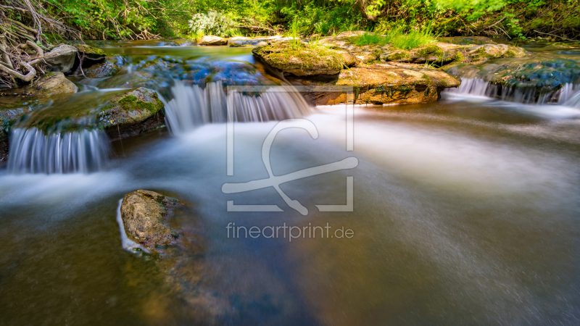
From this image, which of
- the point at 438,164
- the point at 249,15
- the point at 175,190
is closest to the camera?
the point at 175,190

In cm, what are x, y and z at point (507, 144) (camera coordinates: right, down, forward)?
(326, -28, 377)

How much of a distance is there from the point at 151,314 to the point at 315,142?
319 cm

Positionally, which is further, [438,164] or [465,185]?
[438,164]

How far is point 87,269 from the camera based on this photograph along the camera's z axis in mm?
1693

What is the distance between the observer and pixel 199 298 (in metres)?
1.53

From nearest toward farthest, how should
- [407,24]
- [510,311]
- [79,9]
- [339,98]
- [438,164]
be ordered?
[510,311] → [438,164] → [339,98] → [79,9] → [407,24]

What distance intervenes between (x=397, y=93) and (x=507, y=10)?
8114mm

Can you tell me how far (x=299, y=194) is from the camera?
2684 millimetres

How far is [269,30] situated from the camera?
1385cm

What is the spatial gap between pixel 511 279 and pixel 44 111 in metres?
5.56

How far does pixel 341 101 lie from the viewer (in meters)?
6.03

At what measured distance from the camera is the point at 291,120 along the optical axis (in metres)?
5.22

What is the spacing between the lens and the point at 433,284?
1644 millimetres

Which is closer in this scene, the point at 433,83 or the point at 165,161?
the point at 165,161

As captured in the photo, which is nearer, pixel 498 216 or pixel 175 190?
pixel 498 216

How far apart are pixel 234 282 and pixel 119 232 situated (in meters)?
1.09

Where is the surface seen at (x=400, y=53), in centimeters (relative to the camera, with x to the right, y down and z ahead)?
(304, -300, 692)

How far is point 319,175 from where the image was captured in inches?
121

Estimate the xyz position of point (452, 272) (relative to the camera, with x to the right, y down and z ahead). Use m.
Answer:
(1.12, 0.76, 1.74)

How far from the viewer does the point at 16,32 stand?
4.57 m

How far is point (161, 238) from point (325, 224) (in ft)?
4.30

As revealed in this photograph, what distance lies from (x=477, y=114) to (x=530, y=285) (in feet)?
15.4
